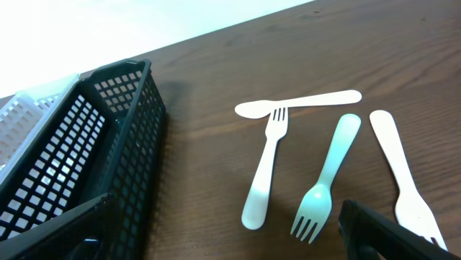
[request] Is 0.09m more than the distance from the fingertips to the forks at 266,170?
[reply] nope
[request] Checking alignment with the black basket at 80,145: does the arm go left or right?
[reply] left
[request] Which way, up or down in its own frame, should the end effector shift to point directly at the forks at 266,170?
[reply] down
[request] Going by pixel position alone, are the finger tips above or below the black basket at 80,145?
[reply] below
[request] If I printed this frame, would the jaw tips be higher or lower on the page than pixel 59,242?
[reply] higher
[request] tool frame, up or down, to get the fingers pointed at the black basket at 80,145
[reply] down
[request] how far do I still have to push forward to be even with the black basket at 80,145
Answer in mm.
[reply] 211
